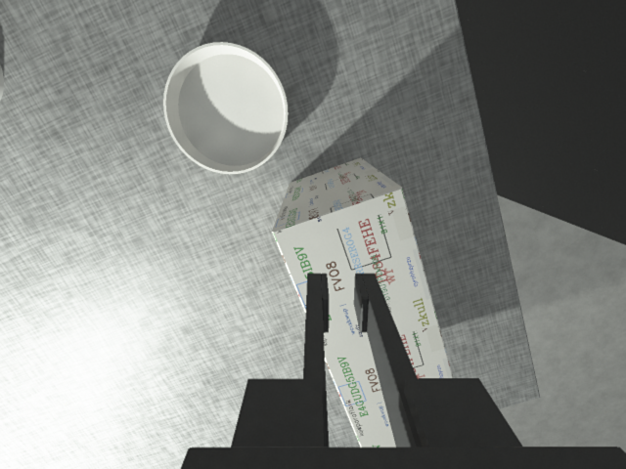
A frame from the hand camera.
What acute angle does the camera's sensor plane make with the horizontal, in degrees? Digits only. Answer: 18
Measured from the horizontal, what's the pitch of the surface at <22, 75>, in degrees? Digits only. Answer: 0
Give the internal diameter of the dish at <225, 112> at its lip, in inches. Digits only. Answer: 4.3
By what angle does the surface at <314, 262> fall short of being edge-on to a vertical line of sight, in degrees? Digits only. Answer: 90
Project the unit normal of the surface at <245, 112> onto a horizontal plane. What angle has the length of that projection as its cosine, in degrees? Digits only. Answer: 90
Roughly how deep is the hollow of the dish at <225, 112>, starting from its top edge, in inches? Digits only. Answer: 0.8
